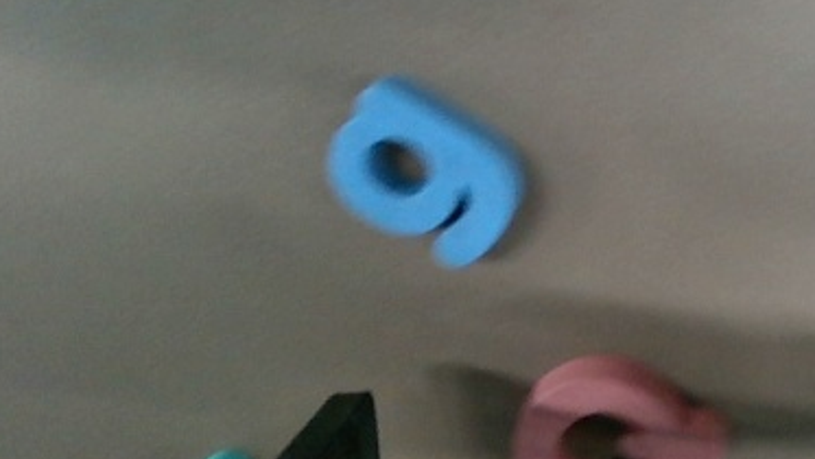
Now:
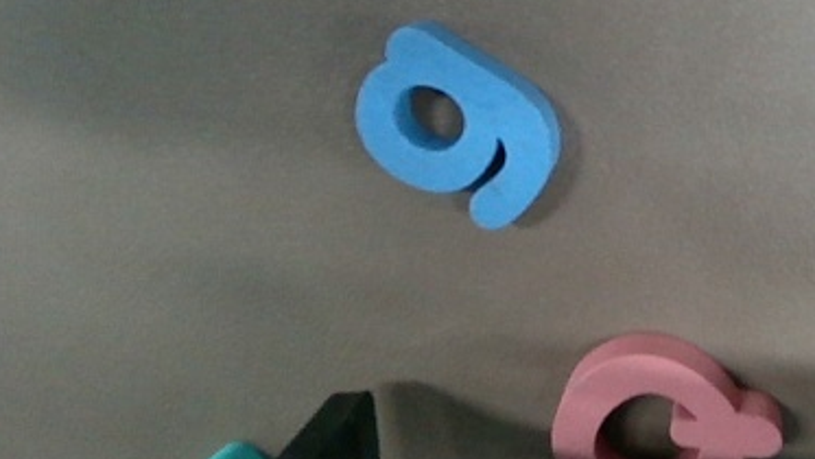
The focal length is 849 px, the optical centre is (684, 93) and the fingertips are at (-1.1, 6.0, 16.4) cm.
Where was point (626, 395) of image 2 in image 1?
[582, 414]
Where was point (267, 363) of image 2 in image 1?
[253, 379]
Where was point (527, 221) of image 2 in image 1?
[488, 258]
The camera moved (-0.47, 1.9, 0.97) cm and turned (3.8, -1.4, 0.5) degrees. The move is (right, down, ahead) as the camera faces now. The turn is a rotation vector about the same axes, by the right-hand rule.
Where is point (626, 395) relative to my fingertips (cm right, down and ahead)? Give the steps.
Match in image 1: (582, 414)
Lens distortion: small
Without the rotation = (582, 414) rotated by (-3.8, 1.4, -0.5) degrees = (604, 480)
Shift in y = 480 − 395 = 85 px
Pixels from centre = 480 − 93 = 387 px
Depth = (focal length × move down − pixels from centre × move ahead) ÷ shift = (849 × 1.9 − 387 × 0.97) ÷ 85 = (1613.1 − 375.39) ÷ 85 = 1237.71 ÷ 85 = 14.6 cm
Right of the camera = (x − centre x) × depth ÷ focal length = (626 − 684) × 14.6 ÷ 849 = -1.0 cm
Down from the camera = (y − centre y) × depth ÷ focal length = (395 − 93) × 14.6 ÷ 849 = 5.2 cm
Offset = (right, down, depth) − fingertips = (-1.0, 5.2, 14.6) − (-1.1, 6.0, 16.4) = (0.1, -0.8, -1.8) cm
Between the fingers? yes
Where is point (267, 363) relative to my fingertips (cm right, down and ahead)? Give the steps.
Match in image 1: (253, 379)
Lens distortion: small
Without the rotation = (253, 379) rotated by (-3.8, 1.4, -0.5) degrees = (271, 443)
Shift in y = 443 − 363 = 80 px
Pixels from centre = 443 − 93 = 350 px
Depth = (focal length × move down − pixels from centre × move ahead) ÷ shift = (849 × 1.9 − 350 × 0.97) ÷ 80 = (1613.1 − 339.5) ÷ 80 = 1273.6 ÷ 80 = 15.9 cm
Right of the camera = (x − centre x) × depth ÷ focal length = (267 − 684) × 15.9 ÷ 849 = -7.8 cm
Down from the camera = (y − centre y) × depth ÷ focal length = (363 − 93) × 15.9 ÷ 849 = 5.1 cm
Offset = (right, down, depth) − fingertips = (-7.8, 5.1, 15.9) − (-1.1, 6.0, 16.4) = (-6.7, -0.9, -0.5) cm
Between the fingers? no
